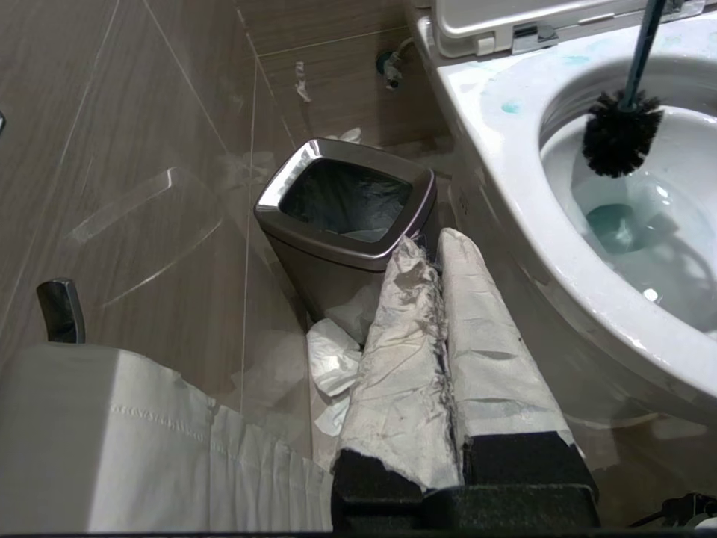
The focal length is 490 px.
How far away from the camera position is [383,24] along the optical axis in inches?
35.86

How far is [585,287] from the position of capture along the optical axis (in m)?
0.384

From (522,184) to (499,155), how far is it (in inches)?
1.77

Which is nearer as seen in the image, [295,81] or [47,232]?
[47,232]

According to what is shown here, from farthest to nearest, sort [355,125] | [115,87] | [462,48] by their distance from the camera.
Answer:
[355,125] → [462,48] → [115,87]

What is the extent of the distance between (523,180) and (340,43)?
24.42 inches

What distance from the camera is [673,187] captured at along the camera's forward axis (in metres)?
0.559

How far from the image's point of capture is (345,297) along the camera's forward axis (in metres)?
0.691

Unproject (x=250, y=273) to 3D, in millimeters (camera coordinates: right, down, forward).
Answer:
(-132, 5, 623)

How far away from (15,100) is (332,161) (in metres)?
0.464

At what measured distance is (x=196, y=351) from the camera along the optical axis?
42.5 cm

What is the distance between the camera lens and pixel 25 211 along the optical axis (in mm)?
280

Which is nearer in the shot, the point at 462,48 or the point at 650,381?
the point at 650,381

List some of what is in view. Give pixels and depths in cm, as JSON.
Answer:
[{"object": "bin", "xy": [344, 217], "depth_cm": 77.5}, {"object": "bowl", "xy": [505, 195], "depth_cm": 45.9}]

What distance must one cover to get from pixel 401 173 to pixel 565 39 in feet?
0.835

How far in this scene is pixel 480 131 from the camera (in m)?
0.514

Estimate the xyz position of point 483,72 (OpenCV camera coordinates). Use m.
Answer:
(0.145, -0.224, 0.558)

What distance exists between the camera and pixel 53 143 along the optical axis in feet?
1.023
